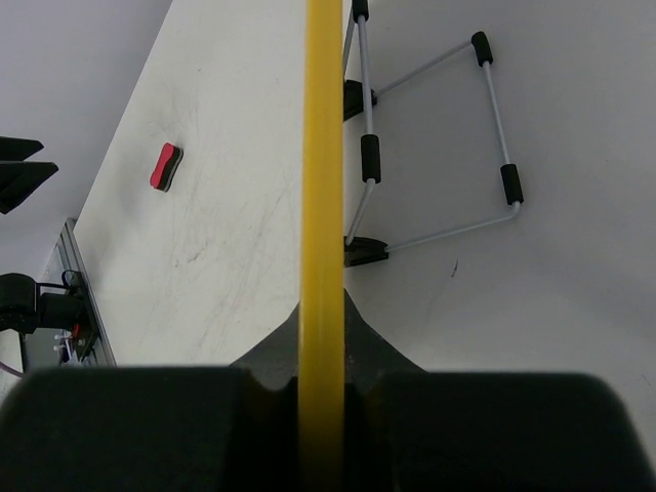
Q1. please estimate depth for point (321, 423)
Answer in millimetres.
A1. 69 mm

Q2. What's the depth of point (272, 78) in this frame (millimetres)?
A2. 493 mm

Q3. Estimate the true distance between point (194, 274) and point (525, 367). Answer in millimetres.
A3. 403 mm

Q4. Checking: how far is point (497, 112) from my camera right now (millimetres)?
A4. 285 mm

